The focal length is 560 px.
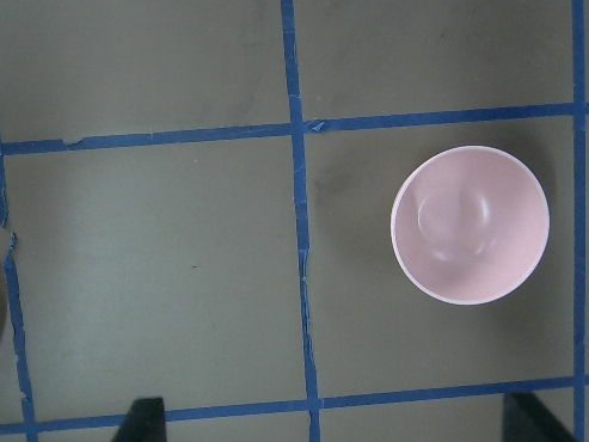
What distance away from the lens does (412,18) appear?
441mm

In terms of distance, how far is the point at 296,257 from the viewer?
46.6 cm

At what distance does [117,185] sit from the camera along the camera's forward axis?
1.473ft

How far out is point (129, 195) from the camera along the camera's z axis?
0.451 meters

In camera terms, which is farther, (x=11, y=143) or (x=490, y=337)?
(x=490, y=337)

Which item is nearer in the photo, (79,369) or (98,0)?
(98,0)

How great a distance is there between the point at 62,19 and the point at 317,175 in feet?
0.771

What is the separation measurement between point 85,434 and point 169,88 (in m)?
0.302

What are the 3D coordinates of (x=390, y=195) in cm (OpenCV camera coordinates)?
(8.0, -2.1, 46.3)

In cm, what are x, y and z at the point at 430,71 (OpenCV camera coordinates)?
(11.0, -12.2, 44.9)

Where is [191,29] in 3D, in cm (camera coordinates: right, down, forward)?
(-8.1, -15.2, 43.4)

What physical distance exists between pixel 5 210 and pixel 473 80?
39.5 cm

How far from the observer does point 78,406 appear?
1.557 ft

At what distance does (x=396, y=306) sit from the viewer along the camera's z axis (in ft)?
1.565

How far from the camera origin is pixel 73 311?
462mm

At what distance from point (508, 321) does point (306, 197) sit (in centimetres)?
20.6

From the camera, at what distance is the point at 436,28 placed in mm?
443

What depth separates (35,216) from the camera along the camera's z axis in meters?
0.449

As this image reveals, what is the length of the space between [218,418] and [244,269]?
0.439 ft

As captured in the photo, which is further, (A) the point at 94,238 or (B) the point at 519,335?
(B) the point at 519,335

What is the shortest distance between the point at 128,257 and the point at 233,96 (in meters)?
0.158
